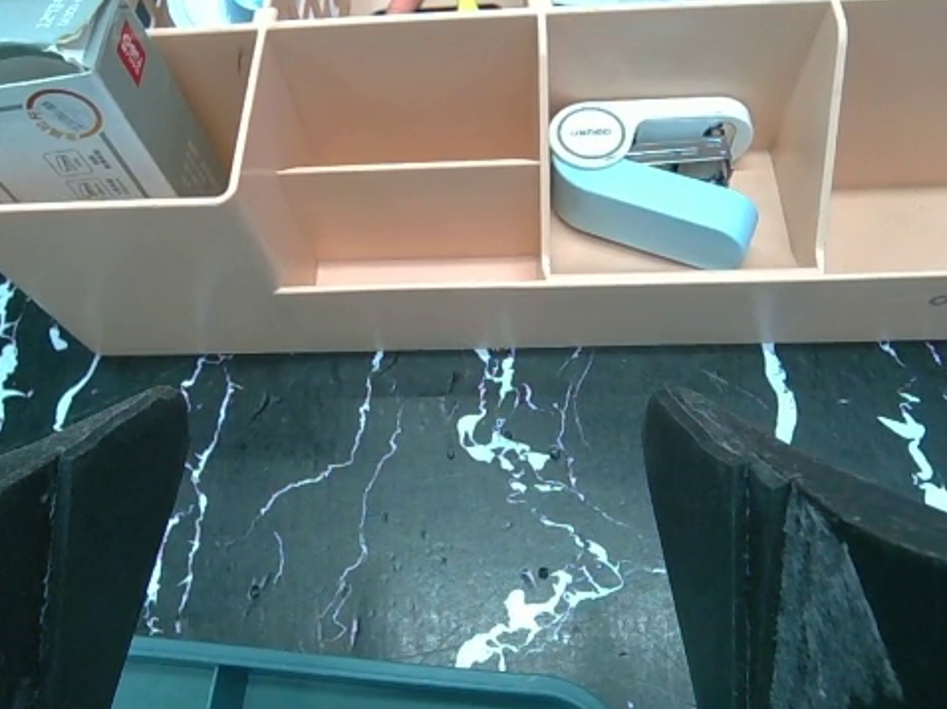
<question>Check whether the stapler seen at (642, 167) sits less than 7 inches away from the jaw tips.</question>
<answer>yes</answer>
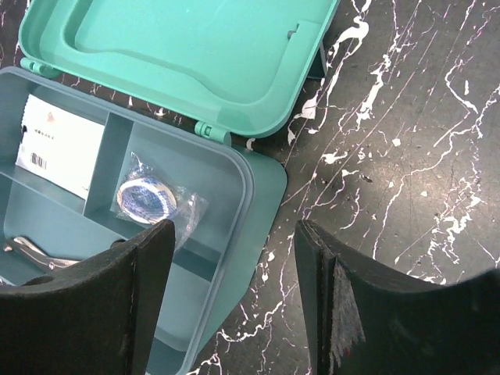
<question>Check whether the tape roll seen at (146, 199) sits less than 1.9 inches away from the jaw tips.</question>
<answer>no</answer>
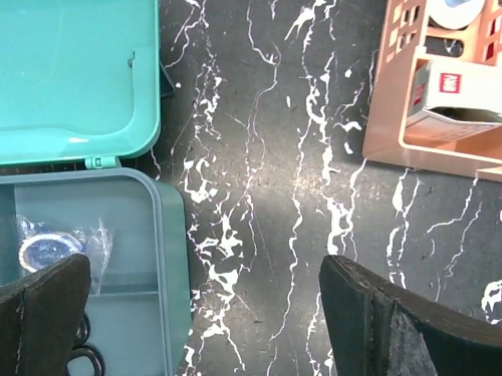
<question>Check whether the lid hinge seen at (107, 160) sits less than 10 inches away from the jaw tips.</question>
<answer>yes</answer>
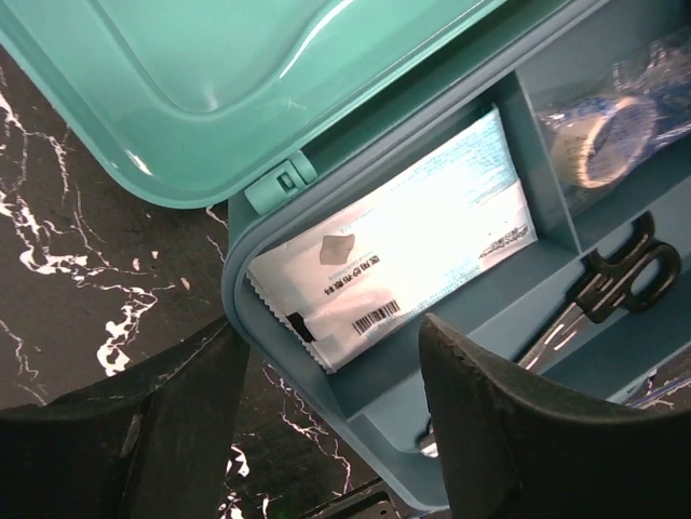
<question>Check whether the tape roll seen at (603, 135) sits less than 7 inches away from the jaw tips.</question>
<answer>yes</answer>
